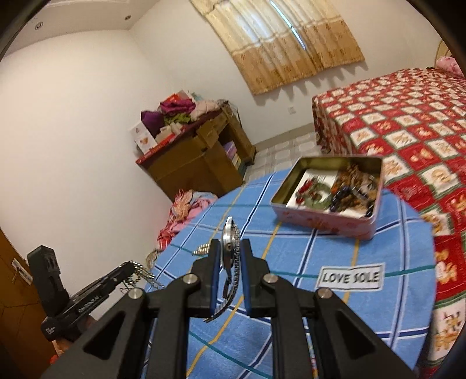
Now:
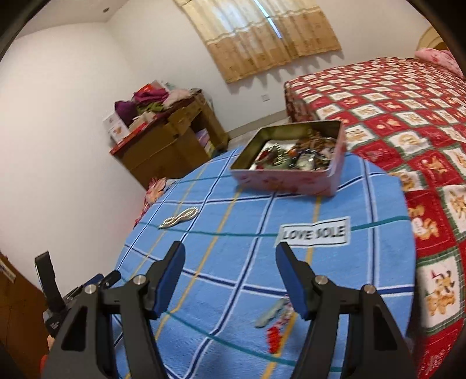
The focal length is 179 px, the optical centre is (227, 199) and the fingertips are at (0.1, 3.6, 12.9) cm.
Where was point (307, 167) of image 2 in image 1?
[349, 209]
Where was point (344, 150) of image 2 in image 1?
[383, 189]
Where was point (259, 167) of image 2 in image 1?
[299, 200]
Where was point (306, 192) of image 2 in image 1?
[346, 234]
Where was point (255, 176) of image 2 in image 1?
[298, 214]
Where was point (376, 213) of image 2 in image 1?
[408, 261]
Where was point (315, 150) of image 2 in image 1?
[355, 187]
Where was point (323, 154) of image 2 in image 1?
[362, 191]
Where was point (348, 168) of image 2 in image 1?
[385, 210]
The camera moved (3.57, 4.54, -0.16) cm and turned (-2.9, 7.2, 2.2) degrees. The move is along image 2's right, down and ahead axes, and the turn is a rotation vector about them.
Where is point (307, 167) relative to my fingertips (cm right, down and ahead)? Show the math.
Match in image 1: (349, 209)
Lens distortion: too large to triangulate
Depth ~ 26.6 cm
Right of the camera ~ 13.0 cm
Down from the camera ~ -5.1 cm
Offset = (right, down, depth) - fingertips = (13.0, -5.1, 26.6) - (0.1, 3.6, 12.9) = (12.9, -8.7, 13.7) cm
Between the fingers? no
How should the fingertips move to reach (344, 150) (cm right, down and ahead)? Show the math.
Match in image 1: (383, 189)
Lens distortion: too large to triangulate
Depth ~ 25.0 cm
Right of the camera ~ 20.0 cm
Down from the camera ~ -8.3 cm
Offset = (right, down, depth) - fingertips = (20.0, -8.3, 25.0) - (0.1, 3.6, 12.9) = (19.9, -11.9, 12.1) cm
Between the fingers? no
